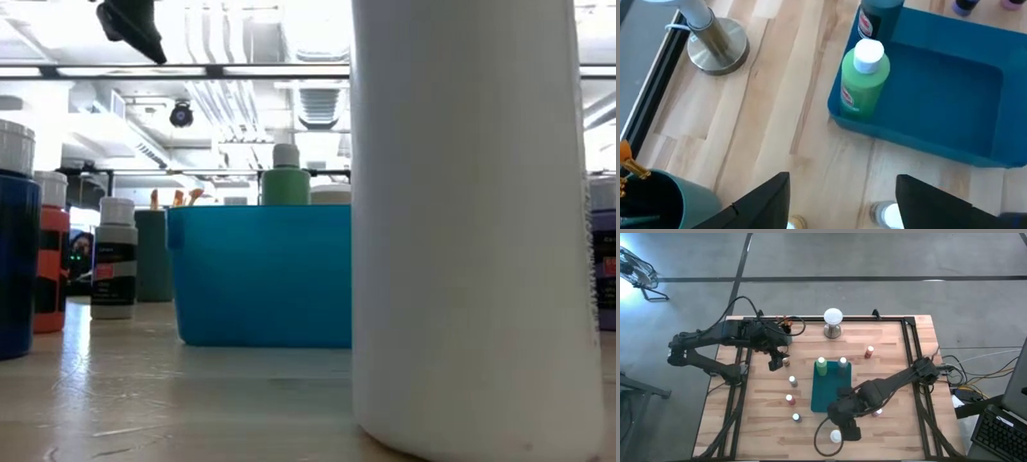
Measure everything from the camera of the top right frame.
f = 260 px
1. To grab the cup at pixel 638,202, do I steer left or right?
My answer: left.
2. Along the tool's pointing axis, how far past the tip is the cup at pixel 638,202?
Looks like 0.144 metres.
